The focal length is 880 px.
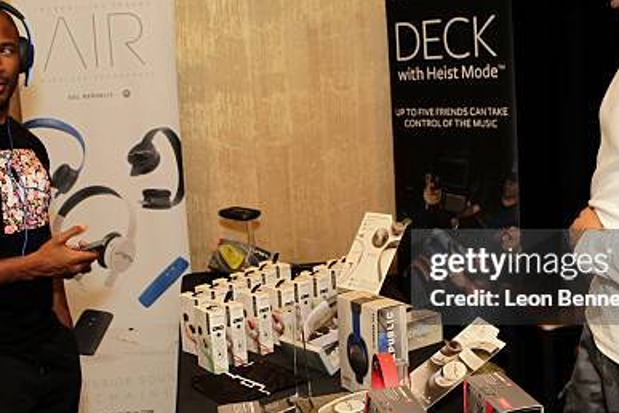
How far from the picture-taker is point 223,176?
396cm

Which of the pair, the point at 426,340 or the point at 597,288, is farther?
the point at 426,340

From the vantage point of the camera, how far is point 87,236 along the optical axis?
3.48 m

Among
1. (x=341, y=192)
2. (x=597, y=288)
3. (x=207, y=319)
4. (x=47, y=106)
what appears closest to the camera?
(x=597, y=288)

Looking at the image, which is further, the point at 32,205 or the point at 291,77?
the point at 291,77

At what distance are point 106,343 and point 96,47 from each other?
3.89ft

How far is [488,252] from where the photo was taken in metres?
3.30

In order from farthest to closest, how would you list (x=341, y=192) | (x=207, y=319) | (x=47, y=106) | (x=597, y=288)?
(x=341, y=192)
(x=47, y=106)
(x=207, y=319)
(x=597, y=288)

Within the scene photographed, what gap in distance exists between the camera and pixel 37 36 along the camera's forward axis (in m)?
3.37

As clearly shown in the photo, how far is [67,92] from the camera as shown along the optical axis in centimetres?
343

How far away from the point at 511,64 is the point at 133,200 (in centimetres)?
155

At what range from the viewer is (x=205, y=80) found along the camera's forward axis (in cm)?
390

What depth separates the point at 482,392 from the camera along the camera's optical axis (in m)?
1.42

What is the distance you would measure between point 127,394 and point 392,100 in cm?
162

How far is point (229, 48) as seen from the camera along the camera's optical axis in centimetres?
389

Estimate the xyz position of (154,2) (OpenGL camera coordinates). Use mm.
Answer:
(-604, 794, -3394)

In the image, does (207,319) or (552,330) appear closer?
(207,319)

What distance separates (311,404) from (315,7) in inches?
94.8

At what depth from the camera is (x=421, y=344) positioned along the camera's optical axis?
7.74ft

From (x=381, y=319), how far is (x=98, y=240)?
182 centimetres

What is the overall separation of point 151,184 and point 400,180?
1005 millimetres

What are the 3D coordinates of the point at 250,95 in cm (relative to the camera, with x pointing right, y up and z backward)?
(-27, 50, -393)

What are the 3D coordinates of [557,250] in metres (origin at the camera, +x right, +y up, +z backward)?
(1.05, -0.19, -3.71)
